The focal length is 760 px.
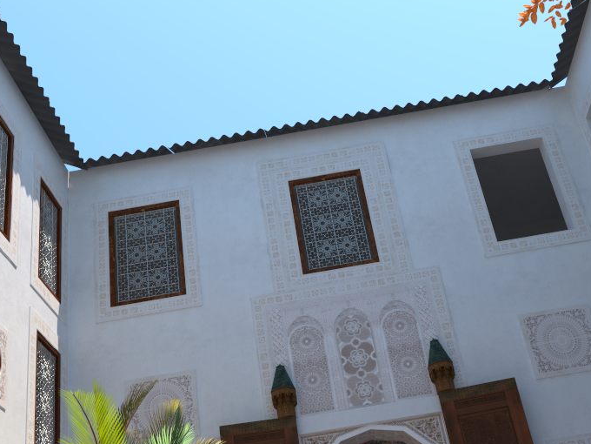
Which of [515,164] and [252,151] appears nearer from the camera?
[252,151]

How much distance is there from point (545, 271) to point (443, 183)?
3.87 feet

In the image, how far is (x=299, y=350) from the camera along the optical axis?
5.95 metres

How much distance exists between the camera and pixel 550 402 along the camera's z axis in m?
5.51

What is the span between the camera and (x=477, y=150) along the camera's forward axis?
22.6 ft

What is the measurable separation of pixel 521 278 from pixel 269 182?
7.67ft

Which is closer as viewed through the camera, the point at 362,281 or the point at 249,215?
the point at 362,281

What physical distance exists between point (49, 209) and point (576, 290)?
4.38 m

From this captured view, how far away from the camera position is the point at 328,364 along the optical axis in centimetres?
586

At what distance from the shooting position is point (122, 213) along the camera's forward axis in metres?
6.89

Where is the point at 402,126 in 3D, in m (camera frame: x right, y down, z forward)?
(0.98, -0.86, 7.08)

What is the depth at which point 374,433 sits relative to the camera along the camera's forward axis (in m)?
5.62

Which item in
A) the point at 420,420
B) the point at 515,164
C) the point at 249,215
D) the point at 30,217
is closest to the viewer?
the point at 420,420

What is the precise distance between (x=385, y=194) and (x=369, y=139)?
24.7 inches

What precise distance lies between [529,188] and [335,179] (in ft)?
8.93

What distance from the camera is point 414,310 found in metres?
6.04

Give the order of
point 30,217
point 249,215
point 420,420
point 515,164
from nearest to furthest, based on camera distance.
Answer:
point 420,420 < point 30,217 < point 249,215 < point 515,164

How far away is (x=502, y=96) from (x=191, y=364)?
3.85 metres

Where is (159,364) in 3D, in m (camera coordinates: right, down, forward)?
(-1.09, 1.13, 6.02)

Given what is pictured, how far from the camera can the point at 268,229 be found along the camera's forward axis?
6612mm

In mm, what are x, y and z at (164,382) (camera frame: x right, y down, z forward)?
(-1034, 1261, 5920)

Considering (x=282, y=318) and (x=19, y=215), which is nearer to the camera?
(x=19, y=215)

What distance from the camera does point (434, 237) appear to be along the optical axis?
252 inches
